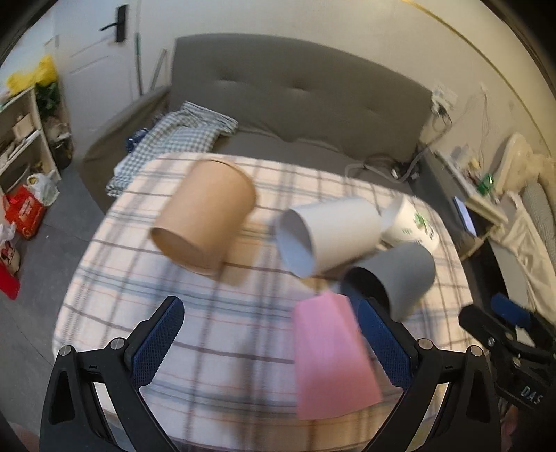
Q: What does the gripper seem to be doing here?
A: It seems to be about to pick up a cup from the table.
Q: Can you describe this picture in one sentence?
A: A gripper's two dark fingers reach over a table with a plaid cloth, where several cups in different colours lie on their sides in front of a grey sofa.
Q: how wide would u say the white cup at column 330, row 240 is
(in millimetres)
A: about 67 mm
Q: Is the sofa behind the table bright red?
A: No, the sofa is grey.
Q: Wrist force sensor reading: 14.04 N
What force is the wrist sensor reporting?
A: 14.04 N
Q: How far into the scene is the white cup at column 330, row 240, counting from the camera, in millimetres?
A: about 183 mm
